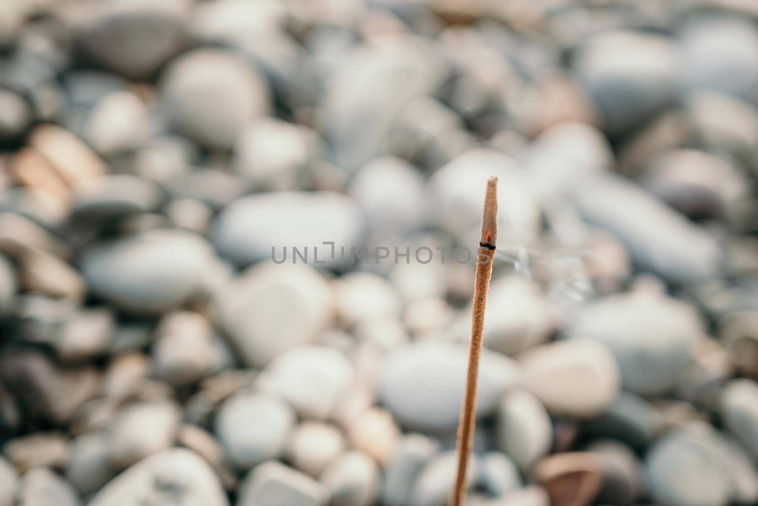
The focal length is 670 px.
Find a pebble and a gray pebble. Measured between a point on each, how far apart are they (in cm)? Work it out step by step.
Pebble: at (290, 229), depth: about 25.0 cm
Gray pebble: at (440, 383), depth: about 21.2 cm
Gap across the image: about 7.3 cm
Depth gap = 25.0 - 21.2 = 3.8 cm
Straight-line distance = sqrt(gap across the image^2 + depth gap^2) = sqrt(7.3^2 + 3.8^2) = 8.2 cm
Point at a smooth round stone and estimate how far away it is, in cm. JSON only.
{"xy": [643, 239], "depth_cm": 26.3}
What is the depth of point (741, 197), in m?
0.288
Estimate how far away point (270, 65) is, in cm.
29.8
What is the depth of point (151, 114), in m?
0.285
